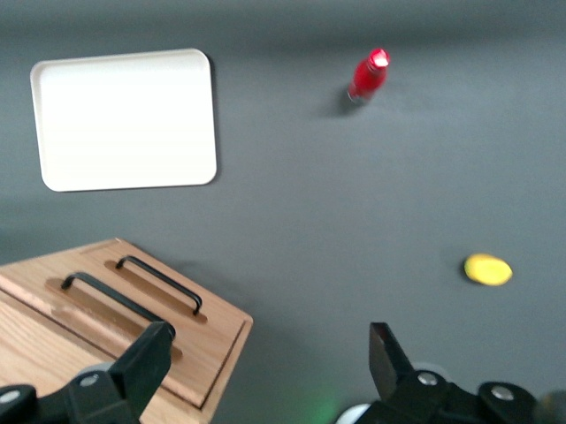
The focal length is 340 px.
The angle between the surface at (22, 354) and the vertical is 81 degrees.
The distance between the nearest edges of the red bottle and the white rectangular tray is 27 centimeters.
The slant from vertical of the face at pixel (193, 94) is 89 degrees.
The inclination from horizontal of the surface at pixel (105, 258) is 83 degrees.
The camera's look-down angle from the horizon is 83 degrees.
